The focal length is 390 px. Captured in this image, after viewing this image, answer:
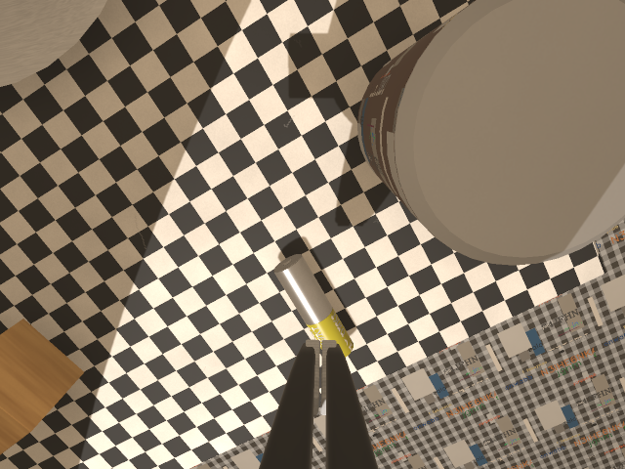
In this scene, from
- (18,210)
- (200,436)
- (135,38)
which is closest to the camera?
(135,38)

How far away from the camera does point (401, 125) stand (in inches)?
3.96

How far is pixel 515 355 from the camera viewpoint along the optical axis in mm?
1193

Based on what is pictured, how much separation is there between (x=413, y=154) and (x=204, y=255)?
15.8 cm

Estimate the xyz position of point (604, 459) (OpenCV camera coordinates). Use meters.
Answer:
(0.998, 0.767, 1.312)

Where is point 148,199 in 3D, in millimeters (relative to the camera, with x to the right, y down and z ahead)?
(-91, -19, 218)

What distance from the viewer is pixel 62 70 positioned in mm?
198

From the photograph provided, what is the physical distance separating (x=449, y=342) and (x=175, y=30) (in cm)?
23.2

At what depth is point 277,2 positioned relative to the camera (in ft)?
0.615

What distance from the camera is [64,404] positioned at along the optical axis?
26.0cm

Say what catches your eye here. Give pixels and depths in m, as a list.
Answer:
- can [524,124]: 0.097 m
- battery [312,302]: 0.215 m

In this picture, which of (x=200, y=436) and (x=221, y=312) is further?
(x=200, y=436)

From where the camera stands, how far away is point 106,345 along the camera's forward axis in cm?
24.6

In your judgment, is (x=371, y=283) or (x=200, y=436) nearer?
(x=371, y=283)

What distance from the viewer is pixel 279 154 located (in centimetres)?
20.9

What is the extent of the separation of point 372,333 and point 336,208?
0.273 ft

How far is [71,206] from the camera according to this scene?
0.219 meters

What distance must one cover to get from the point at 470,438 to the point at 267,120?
4.674ft
